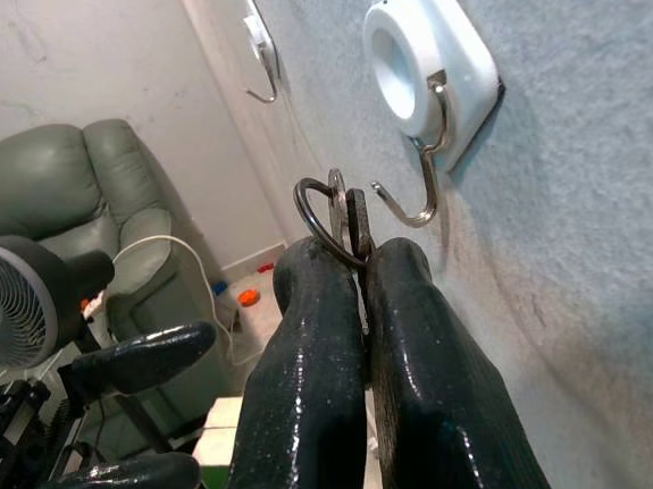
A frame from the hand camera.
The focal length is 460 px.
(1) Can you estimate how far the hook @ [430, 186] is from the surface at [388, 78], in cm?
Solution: Just about 3.2 centimetres.
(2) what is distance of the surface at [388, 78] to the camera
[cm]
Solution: Approximately 11.0 centimetres.
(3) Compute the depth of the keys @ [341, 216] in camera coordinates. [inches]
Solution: The keys @ [341, 216] sits about 4.3 inches away.
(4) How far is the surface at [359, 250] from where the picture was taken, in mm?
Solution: Estimated at 104 millimetres.
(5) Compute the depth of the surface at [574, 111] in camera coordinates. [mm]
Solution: 72 millimetres, roughly.
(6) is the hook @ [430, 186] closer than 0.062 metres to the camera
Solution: no
